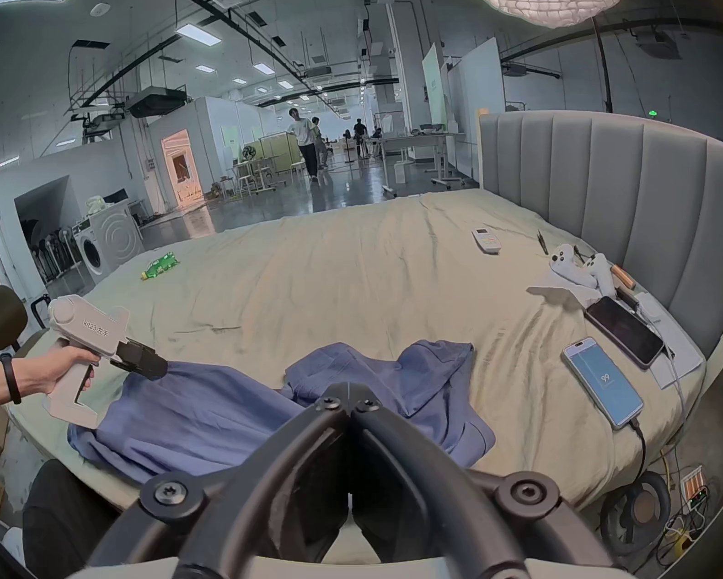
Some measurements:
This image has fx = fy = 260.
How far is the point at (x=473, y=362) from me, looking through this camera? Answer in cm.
33.4
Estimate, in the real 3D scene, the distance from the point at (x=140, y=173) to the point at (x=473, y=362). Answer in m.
8.428
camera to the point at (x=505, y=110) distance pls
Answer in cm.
188.6
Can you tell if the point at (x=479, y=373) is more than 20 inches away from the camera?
Nope
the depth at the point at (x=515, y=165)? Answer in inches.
29.9
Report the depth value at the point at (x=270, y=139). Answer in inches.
227.5
